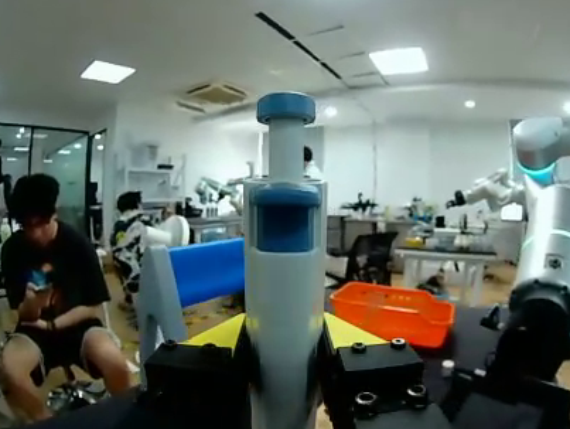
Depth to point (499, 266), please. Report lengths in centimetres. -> 386 cm
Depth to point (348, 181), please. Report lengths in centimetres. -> 559 cm
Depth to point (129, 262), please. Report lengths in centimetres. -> 203 cm
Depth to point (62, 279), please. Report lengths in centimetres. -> 100 cm
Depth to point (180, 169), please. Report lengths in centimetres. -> 514 cm
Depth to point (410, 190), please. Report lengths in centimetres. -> 497 cm
